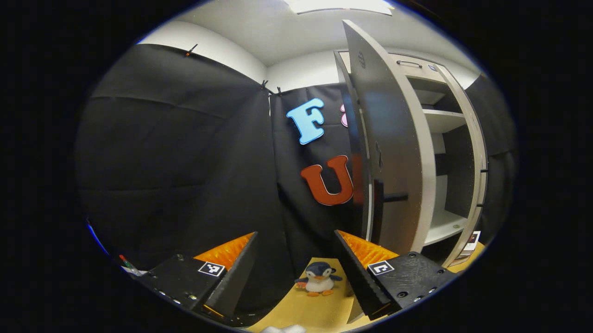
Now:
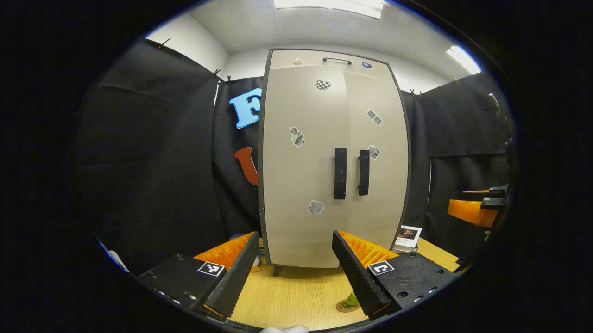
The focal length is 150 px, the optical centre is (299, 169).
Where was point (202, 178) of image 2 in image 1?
[267, 201]
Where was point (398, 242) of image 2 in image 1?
[465, 247]
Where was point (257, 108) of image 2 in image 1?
[320, 120]
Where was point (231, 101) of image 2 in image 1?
[289, 115]
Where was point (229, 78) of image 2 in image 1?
[279, 90]
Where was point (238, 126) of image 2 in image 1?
[301, 141]
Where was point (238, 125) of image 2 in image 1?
[302, 141]
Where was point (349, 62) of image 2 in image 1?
[419, 65]
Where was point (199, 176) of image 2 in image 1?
[264, 199]
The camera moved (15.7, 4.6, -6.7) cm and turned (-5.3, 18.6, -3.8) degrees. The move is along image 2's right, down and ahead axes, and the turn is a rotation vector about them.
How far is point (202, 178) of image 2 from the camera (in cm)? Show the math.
In image 1: (267, 201)
Lens distortion: too large to triangulate
Estimated depth ≈ 76.7 cm
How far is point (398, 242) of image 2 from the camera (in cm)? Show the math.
In image 1: (465, 247)
Lens distortion: too large to triangulate
Estimated depth ≈ 50.1 cm
